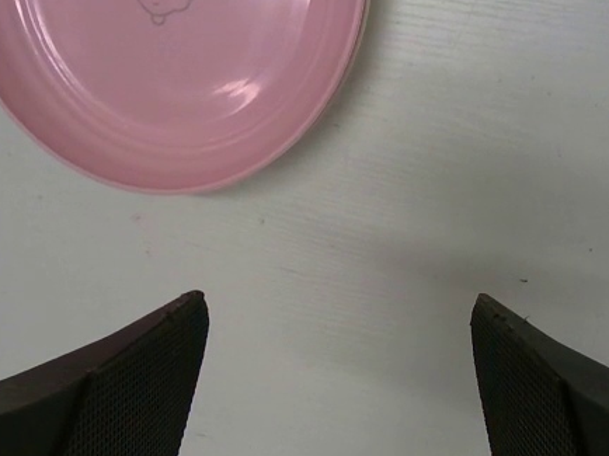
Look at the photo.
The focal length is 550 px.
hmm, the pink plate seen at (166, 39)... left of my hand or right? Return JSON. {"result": "left"}
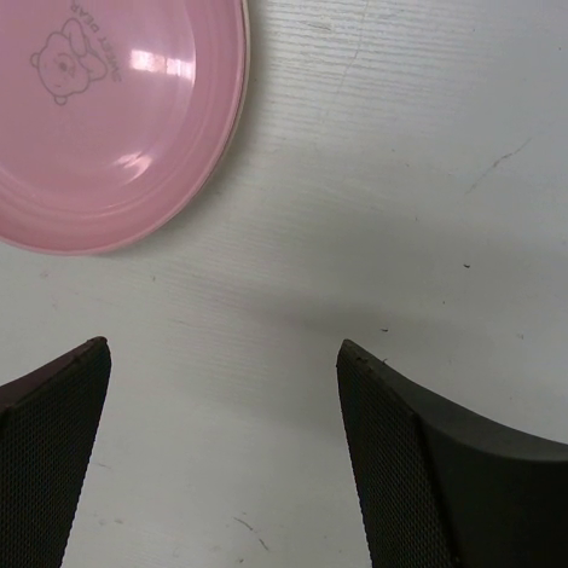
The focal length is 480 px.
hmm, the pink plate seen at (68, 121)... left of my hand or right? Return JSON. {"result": "left"}
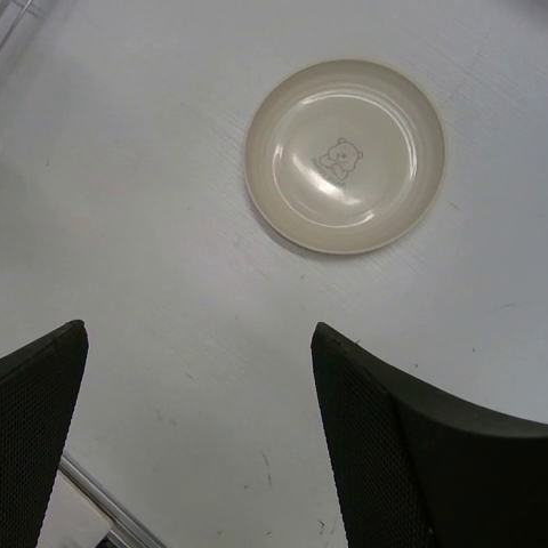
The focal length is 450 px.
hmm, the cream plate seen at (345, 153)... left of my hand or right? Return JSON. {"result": "right"}
